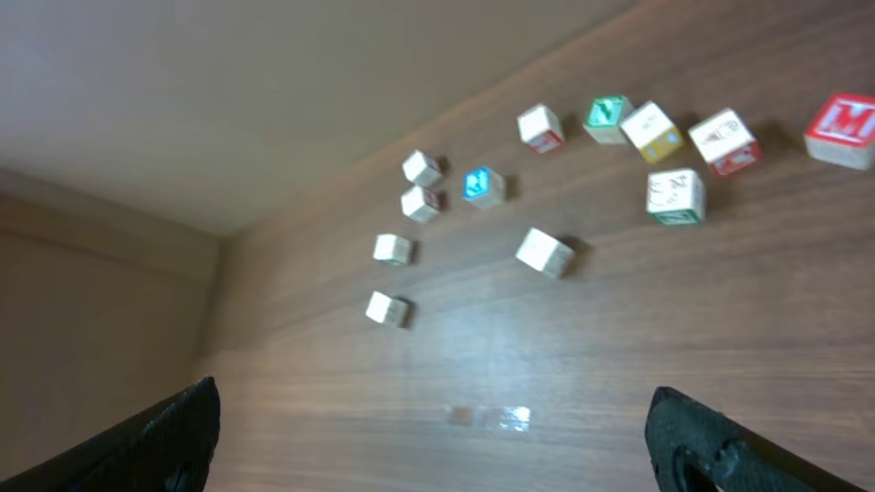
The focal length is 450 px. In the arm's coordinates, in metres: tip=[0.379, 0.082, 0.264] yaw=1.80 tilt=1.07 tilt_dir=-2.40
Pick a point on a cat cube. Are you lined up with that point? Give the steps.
Cat cube: pixel (840, 135)
Going straight down, the gripper lands at: (723, 439)
Error right in the image ≈ 0.106 m
Error up in the image ≈ 0.163 m
Image right, in the arm's axes = (cos(yaw), sin(yaw)) = (cos(1.80), sin(1.80)) = (-0.227, 0.974)
Image up, in the arm's axes = (-sin(yaw), cos(yaw)) = (-0.974, -0.227)
Move = error right × image right + error up × image up = 0.106 × (-0.227, 0.974) + 0.163 × (-0.974, -0.227) = (-0.183, 0.066) m
New position = tip + move = (0.379, 0.082) + (-0.183, 0.066) = (0.196, 0.148) m
Length of the move = √((-0.183)² + 0.066²) = 0.195 m
Lined up (within 0.02 m)? 0.195 ≥ 0.02, so no
